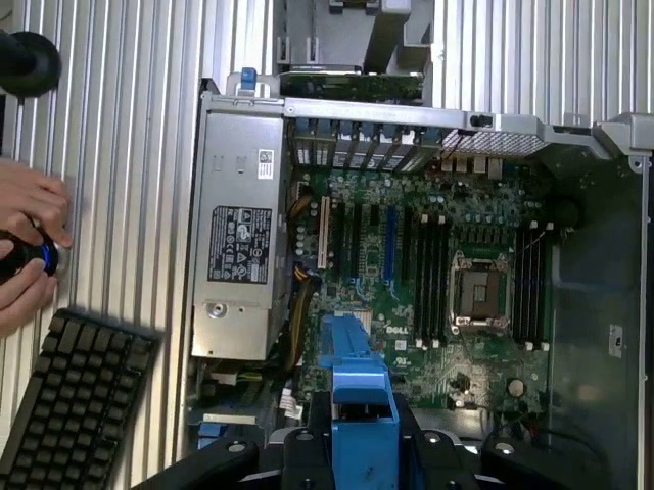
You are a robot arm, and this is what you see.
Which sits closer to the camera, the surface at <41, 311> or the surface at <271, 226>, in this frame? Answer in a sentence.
In this photo, of the surface at <41, 311> and the surface at <271, 226>, the one closer to the camera is the surface at <271, 226>.
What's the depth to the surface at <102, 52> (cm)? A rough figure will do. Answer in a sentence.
The z-distance from the camera to the surface at <102, 52> is 51 cm.
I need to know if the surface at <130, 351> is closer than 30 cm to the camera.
Nope.
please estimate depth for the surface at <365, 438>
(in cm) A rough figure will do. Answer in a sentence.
The surface at <365, 438> appears at a camera distance of 10 cm.
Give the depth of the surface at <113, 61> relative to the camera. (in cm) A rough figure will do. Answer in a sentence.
From the lens, the surface at <113, 61> is about 51 cm away.
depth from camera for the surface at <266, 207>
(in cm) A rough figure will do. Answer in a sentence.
The surface at <266, 207> appears at a camera distance of 34 cm.
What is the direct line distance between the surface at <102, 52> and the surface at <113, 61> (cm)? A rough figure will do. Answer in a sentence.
Going straight from the surface at <102, 52> to the surface at <113, 61> covers 2 cm.
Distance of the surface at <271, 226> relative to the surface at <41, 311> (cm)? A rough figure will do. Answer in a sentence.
The Euclidean distance from the surface at <41, 311> to the surface at <271, 226> measures 36 cm.
